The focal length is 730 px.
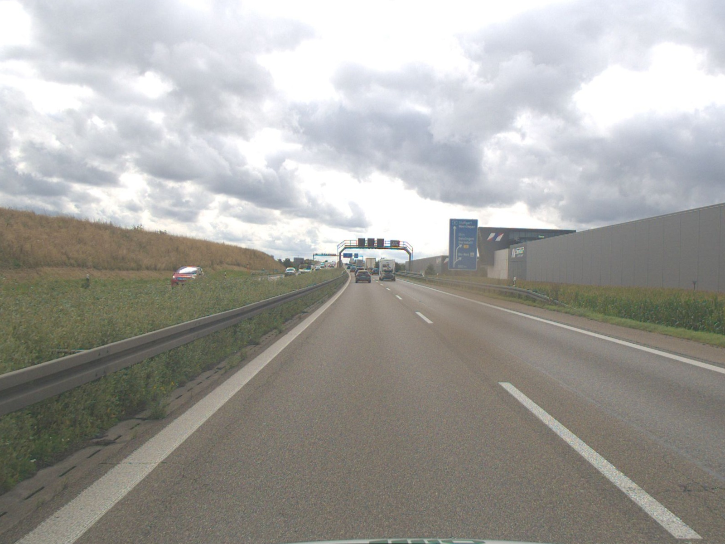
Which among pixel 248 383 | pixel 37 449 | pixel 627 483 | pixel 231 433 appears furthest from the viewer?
pixel 248 383

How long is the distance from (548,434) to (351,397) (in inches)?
107

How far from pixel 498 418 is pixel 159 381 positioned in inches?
151

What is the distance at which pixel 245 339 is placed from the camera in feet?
49.6

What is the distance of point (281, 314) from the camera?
22290mm

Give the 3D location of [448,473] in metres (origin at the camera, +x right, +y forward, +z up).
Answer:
(0.66, 5.56, -1.46)

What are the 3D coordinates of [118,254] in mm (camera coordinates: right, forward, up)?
(-23274, 70878, 1649)

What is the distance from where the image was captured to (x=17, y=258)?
4944 cm

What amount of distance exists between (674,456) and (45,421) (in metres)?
5.20

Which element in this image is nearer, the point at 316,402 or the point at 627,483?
the point at 627,483

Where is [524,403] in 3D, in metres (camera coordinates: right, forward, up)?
(1.91, 8.56, -1.48)

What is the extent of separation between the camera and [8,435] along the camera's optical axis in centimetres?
517

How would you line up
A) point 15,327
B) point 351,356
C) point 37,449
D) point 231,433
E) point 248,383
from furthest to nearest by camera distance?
point 351,356, point 248,383, point 231,433, point 15,327, point 37,449

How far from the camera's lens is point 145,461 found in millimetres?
6006

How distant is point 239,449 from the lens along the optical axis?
6.37 meters

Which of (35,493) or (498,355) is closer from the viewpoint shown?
(35,493)

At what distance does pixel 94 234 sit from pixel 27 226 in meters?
12.5

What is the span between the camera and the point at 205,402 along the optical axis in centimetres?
860

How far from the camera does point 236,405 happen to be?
8.49 metres

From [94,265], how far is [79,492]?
5977cm

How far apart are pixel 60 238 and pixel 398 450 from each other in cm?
6030

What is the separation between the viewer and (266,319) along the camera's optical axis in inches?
715

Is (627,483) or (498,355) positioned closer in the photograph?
(627,483)
